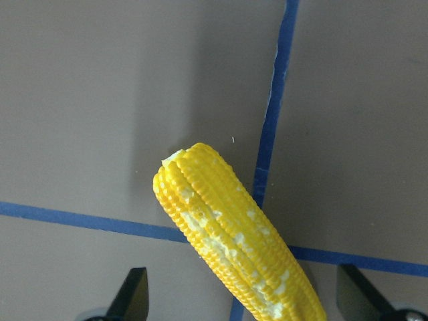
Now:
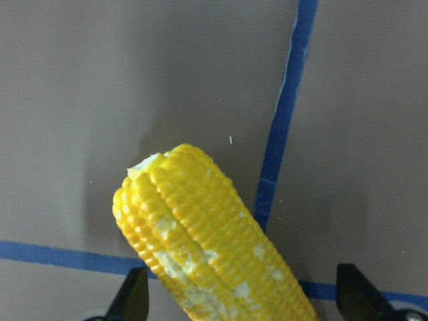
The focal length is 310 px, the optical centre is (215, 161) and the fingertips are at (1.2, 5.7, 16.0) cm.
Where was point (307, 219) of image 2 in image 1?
[294, 197]
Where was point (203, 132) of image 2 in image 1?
[213, 134]
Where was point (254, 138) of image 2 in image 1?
[250, 138]
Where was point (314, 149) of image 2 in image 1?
[296, 145]
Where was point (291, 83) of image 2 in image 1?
[276, 97]
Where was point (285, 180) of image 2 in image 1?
[275, 169]
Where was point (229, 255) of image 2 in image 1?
[229, 214]
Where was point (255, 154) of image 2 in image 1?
[252, 150]
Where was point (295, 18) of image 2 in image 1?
[276, 50]
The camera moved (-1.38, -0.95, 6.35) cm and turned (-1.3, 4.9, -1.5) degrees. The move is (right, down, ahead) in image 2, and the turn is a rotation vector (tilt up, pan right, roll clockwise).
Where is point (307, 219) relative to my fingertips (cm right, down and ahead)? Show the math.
Match in image 1: (294, 197)
Lens distortion: small
Without the rotation = (294, 197) rotated by (1.3, -4.9, 1.5) degrees = (265, 191)
Shift in x = 265 - 307 = -42 px
Pixels from centre = 265 - 215 = 50 px
Depth = (focal length × move right - pixels from centre × move ahead) / shift = (310 × (-1.38) - 50 × 6.35) / (-42) = (-427.8 - 317.5) / (-42) = -745.3 / (-42) = 17.7 cm
Right of the camera = (x - centre x) × depth / focal length = (307 - 215) × 17.7 / 310 = 5.3 cm
Down from the camera = (y - centre y) × depth / focal length = (219 - 161) × 17.7 / 310 = 3.3 cm
From the fingertips = (right, down, depth) - fingertips = (5.3, 3.3, 17.7) - (1.2, 5.7, 16.0) = (4.1, -2.4, 1.7) cm
If I closed now, would that point be between the fingertips? no
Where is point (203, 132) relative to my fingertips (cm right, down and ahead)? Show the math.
Match in image 1: (213, 134)
Lens distortion: small
Without the rotation = (213, 134) rotated by (1.3, -4.9, 1.5) degrees = (187, 126)
Shift in x = 187 - 203 = -16 px
Pixels from centre = 187 - 215 = -28 px
Depth = (focal length × move right - pixels from centre × move ahead) / shift = (310 × (-1.38) - (-28) × 6.35) / (-16) = (-427.8 - (-177.8)) / (-16) = -250 / (-16) = 15.6 cm
Right of the camera = (x - centre x) × depth / focal length = (203 - 215) × 15.6 / 310 = -0.6 cm
Down from the camera = (y - centre y) × depth / focal length = (132 - 161) × 15.6 / 310 = -1.5 cm
From the fingertips = (right, down, depth) - fingertips = (-0.6, -1.5, 15.6) - (1.2, 5.7, 16.0) = (-1.8, -7.2, -0.4) cm
If I closed now, would that point be between the fingertips? no
